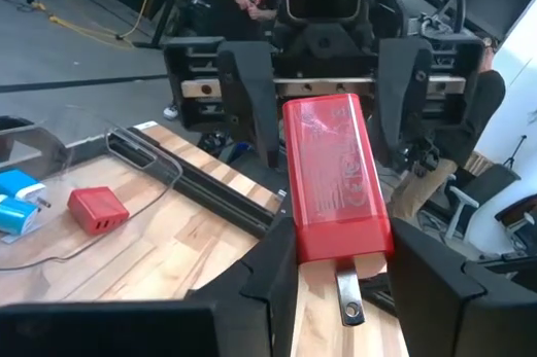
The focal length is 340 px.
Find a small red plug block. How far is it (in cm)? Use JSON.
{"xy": [100, 213], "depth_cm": 40.6}
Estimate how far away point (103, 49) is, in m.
3.59
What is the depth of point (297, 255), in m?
0.09
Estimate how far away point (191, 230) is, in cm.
51.5
